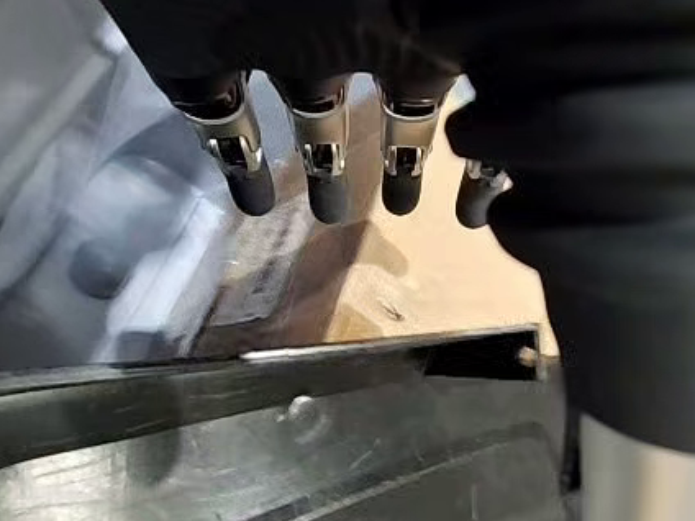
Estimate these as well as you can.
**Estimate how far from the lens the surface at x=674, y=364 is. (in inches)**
2.2 in

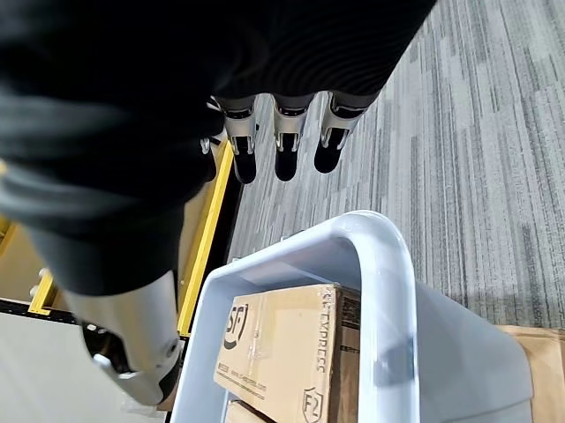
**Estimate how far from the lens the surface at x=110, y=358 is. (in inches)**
2.7 in

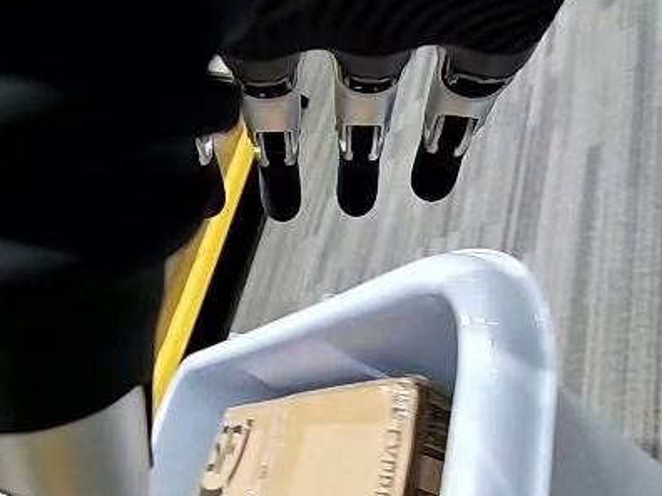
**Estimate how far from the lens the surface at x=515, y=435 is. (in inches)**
5.6 in

